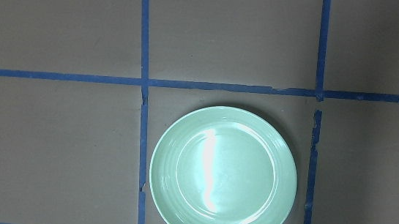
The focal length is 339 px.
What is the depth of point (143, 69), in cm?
47.6
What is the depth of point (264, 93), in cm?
46.5
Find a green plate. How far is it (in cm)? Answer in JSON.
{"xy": [222, 177], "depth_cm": 48.3}
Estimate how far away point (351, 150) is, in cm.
46.5
